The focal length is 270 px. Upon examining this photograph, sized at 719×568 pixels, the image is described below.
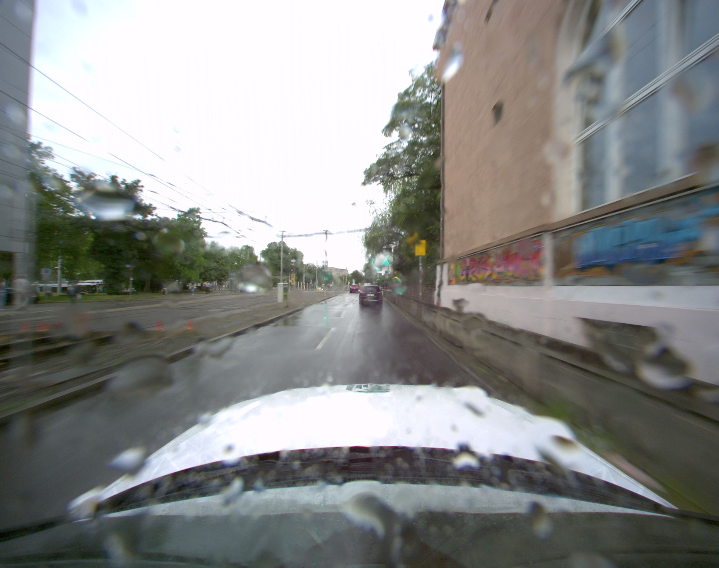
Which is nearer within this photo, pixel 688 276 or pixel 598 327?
pixel 688 276

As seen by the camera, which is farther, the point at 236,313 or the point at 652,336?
the point at 236,313

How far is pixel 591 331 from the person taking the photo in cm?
528

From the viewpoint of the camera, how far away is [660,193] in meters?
3.79

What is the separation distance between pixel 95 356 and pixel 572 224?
10.3m

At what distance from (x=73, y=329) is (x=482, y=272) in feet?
44.1

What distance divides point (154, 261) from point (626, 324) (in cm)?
4125

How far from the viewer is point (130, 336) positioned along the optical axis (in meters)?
7.98

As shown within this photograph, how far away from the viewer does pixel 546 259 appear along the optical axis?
6206 millimetres

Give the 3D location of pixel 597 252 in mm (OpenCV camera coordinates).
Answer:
(4220, -542, 4874)

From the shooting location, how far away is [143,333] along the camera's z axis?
8.15m

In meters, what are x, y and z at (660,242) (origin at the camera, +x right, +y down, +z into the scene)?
(4.20, -0.56, 3.82)

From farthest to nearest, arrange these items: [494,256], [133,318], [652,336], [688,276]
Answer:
[133,318] → [494,256] → [652,336] → [688,276]

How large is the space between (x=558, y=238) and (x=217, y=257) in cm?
6446

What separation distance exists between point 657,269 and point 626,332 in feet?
3.95

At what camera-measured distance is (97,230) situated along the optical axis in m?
28.6

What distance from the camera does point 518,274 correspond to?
7.24 meters

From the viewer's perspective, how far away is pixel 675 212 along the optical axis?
3.65 m

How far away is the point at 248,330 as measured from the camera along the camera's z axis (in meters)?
9.16

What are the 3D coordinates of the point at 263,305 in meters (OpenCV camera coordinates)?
(-7.20, 1.60, 19.11)

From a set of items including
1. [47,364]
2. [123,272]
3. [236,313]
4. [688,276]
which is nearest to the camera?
[688,276]

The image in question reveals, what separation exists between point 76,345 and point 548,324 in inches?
438
